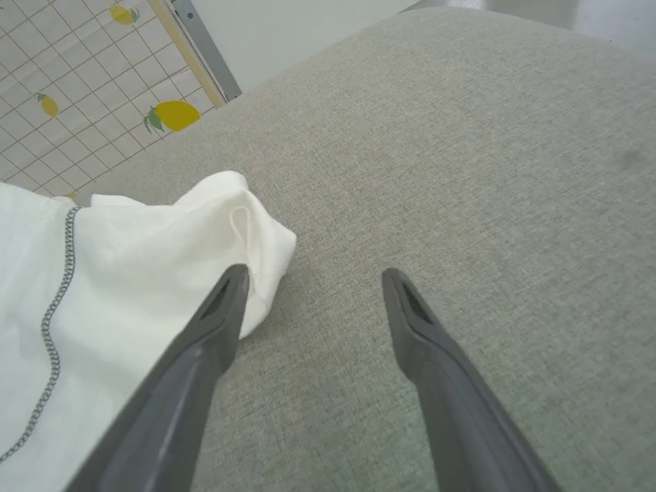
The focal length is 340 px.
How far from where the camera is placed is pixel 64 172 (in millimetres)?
733

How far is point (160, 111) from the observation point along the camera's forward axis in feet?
2.398

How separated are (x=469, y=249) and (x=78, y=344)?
18.8 cm

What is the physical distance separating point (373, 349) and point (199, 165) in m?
0.204

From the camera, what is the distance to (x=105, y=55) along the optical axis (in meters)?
0.623

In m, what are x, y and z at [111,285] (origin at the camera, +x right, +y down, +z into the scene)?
(-0.108, 0.020, 0.159)

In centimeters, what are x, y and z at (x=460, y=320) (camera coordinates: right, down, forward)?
(5.2, 2.9, 13.7)

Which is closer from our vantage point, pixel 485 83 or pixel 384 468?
pixel 384 468

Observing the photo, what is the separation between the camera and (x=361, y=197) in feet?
0.622

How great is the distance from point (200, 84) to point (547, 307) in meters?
0.798

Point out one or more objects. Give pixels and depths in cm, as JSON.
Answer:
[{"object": "garment", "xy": [1, 308], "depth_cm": 15.9}]

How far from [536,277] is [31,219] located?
0.835ft

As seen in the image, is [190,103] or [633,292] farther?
[190,103]

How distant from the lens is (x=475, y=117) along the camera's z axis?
0.209 metres

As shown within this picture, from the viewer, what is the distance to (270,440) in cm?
12.7

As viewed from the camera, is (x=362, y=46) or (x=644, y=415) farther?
(x=362, y=46)

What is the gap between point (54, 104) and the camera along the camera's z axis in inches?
25.14

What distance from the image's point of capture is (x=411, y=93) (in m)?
0.241
